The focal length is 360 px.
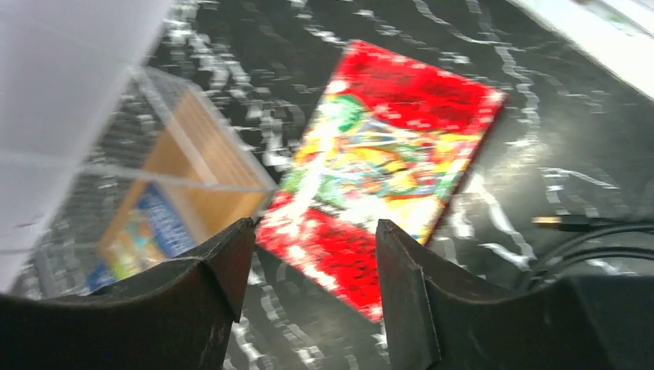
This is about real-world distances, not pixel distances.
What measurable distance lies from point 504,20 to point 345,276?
0.23 m

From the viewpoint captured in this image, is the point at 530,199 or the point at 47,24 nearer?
the point at 530,199

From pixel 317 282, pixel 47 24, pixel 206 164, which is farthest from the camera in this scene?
pixel 47 24

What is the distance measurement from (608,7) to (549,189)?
12.6cm

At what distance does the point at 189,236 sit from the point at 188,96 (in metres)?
0.17

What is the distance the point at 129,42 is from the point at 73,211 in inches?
11.62

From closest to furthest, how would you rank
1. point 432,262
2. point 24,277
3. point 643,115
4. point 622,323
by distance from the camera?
point 622,323 < point 432,262 < point 643,115 < point 24,277

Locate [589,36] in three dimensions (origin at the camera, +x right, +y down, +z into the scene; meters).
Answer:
(0.177, -0.100, 0.234)

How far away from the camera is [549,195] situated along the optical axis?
0.788 ft

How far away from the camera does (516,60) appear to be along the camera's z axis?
0.838 ft

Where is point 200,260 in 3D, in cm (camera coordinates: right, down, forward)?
(-3.4, 2.0, 9.5)

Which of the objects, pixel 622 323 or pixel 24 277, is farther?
pixel 24 277

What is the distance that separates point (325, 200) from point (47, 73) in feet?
1.51

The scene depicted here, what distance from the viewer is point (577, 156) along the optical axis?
0.23 metres

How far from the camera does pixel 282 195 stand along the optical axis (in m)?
0.32

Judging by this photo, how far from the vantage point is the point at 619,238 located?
21.7cm

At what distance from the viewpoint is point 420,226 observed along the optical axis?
10.42 inches

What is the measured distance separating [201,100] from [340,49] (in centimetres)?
18.9

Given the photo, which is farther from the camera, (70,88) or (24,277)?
(24,277)

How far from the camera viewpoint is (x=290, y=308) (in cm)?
34.8

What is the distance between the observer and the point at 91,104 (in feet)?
1.80

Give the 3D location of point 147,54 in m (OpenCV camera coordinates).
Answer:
(-0.255, -0.185, 0.500)

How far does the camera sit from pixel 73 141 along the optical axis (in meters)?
0.58
